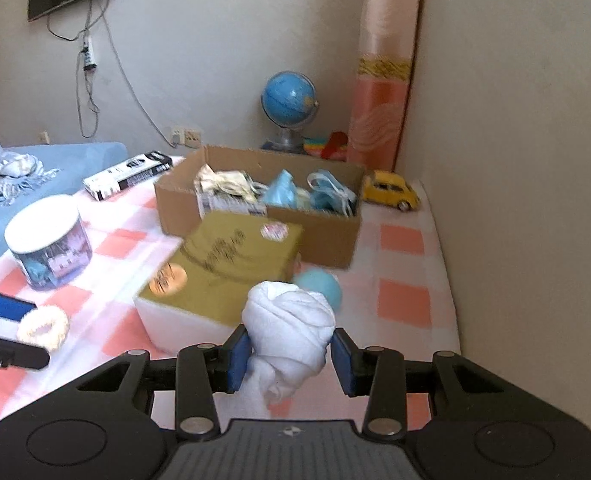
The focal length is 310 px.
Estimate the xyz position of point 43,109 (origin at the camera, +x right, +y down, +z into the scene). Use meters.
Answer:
(-1.561, -0.852, 1.398)

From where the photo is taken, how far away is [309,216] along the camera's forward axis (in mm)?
299

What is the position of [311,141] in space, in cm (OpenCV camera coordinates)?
(6.5, -38.7, 120.9)

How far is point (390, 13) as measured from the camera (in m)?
0.648

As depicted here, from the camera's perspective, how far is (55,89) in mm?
1317

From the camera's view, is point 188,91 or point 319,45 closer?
point 319,45

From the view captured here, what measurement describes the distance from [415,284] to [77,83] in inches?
73.79

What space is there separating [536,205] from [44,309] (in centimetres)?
36.1

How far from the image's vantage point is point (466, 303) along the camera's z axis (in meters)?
0.278

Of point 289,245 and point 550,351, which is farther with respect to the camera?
point 289,245

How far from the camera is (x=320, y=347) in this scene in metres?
0.123

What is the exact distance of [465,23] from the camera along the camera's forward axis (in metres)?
0.336

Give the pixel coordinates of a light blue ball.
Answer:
[320,290]

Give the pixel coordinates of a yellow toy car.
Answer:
(391, 189)

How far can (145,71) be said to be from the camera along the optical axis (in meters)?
1.237

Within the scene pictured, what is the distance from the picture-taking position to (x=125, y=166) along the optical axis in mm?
492

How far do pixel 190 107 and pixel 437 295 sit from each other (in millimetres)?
1369

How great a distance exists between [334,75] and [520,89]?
107.6 cm

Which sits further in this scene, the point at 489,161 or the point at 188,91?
the point at 188,91
